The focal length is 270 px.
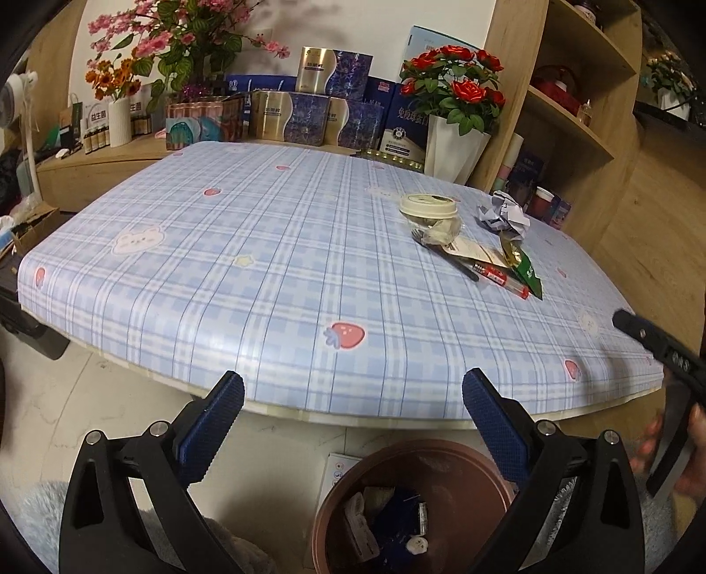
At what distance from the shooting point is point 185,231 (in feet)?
0.81

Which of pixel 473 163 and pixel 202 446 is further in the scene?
pixel 473 163

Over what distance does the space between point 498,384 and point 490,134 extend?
687mm

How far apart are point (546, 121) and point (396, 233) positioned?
924 millimetres

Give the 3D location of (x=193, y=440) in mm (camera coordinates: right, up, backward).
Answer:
(-47, -44, -62)

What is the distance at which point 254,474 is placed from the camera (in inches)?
18.57

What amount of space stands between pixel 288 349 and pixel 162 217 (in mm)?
242

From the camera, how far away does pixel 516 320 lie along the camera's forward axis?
256 millimetres

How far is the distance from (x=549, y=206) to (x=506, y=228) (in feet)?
1.56

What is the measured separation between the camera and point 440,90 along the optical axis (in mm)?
486

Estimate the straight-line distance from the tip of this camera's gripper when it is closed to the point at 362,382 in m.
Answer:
0.06

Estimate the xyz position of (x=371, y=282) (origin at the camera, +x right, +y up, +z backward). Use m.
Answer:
(0.019, 0.010, -0.249)

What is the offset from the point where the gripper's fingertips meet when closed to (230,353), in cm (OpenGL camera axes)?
(-8.2, -0.6, -3.9)

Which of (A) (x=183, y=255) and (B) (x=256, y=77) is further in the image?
(B) (x=256, y=77)

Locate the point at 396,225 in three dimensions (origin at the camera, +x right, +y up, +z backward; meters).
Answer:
(0.060, 0.090, -0.351)

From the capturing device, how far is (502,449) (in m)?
0.07

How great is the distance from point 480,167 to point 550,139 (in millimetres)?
514

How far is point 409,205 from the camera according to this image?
14.26 inches

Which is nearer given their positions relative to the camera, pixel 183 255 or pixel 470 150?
pixel 183 255

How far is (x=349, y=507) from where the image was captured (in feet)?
0.93

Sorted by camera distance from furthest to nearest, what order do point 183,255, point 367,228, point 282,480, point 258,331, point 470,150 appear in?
point 470,150 → point 282,480 → point 367,228 → point 183,255 → point 258,331

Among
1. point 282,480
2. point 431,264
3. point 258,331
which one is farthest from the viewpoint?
point 282,480

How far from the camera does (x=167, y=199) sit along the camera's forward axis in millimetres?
295

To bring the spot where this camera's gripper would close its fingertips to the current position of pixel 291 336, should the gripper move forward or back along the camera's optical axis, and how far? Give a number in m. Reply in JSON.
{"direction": "forward", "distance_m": 0.054}

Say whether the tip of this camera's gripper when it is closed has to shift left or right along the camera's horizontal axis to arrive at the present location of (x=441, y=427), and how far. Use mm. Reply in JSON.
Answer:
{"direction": "right", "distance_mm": 70}

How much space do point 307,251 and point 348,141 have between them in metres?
0.67

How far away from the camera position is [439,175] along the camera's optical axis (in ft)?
2.15
